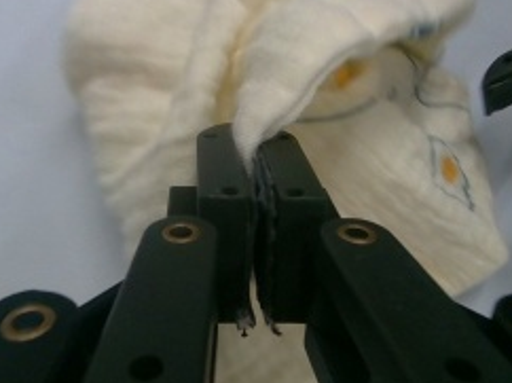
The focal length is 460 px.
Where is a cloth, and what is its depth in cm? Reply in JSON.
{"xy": [284, 20], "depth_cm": 12.9}
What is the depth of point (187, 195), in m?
0.098
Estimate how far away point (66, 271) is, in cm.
14.7
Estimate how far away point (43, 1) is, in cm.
20.3
